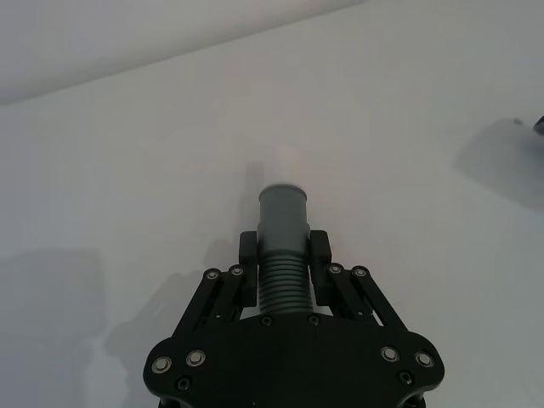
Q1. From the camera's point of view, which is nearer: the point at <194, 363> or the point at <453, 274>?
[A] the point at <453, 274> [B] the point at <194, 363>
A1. [B]

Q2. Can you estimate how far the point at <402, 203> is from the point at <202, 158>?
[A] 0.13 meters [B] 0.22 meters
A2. [A]

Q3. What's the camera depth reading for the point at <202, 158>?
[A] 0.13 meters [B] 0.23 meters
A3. [B]

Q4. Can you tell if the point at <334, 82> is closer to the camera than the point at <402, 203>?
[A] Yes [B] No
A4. [B]

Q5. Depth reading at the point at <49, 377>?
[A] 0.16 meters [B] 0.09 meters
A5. [A]

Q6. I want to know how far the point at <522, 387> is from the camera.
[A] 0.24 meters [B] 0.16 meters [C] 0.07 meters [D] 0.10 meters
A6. [B]

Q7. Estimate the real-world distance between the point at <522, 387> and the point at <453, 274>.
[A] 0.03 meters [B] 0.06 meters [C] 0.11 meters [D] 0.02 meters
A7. [B]

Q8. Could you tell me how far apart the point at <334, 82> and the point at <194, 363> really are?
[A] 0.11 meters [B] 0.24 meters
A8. [B]

